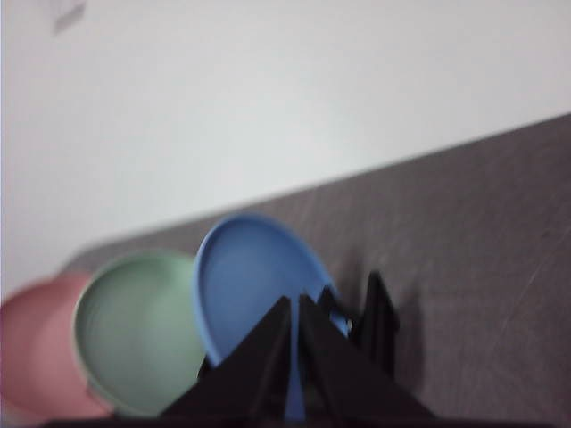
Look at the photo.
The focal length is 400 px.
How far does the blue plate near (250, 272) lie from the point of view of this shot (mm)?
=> 394 millimeters.
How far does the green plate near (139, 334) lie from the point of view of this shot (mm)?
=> 436 millimeters.
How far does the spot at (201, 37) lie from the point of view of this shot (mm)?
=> 705 millimeters.
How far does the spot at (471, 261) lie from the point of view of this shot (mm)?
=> 469 millimeters.
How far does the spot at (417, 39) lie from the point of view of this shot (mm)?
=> 628 millimeters.
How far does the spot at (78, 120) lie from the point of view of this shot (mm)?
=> 867 millimeters.
